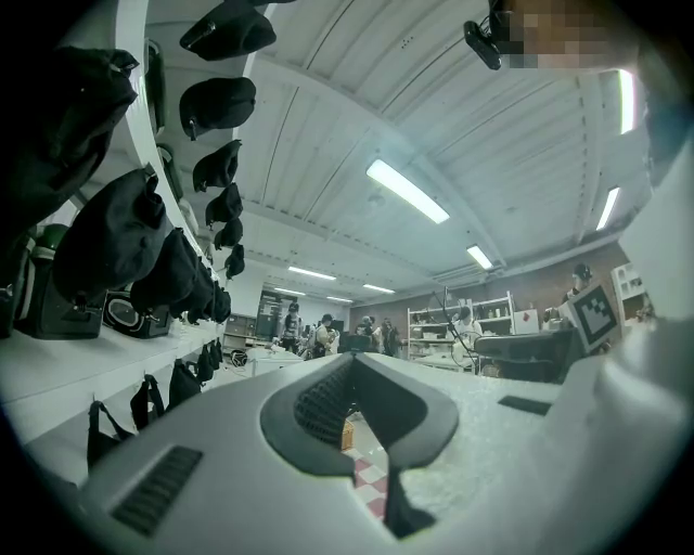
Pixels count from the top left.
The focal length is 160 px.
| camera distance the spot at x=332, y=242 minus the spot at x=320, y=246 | -1.7 feet |
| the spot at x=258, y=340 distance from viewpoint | 13.1 feet |
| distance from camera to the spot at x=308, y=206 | 7.6 feet |
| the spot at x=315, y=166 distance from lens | 5.4 feet |
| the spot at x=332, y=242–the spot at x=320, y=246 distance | 2.0 feet |
